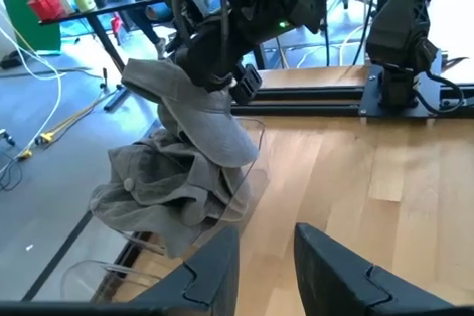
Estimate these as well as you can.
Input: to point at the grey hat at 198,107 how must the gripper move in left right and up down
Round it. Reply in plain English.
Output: Adjust 6 cm left and 1 cm up.
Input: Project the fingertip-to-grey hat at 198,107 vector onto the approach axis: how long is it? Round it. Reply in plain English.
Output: That'd be 32 cm.
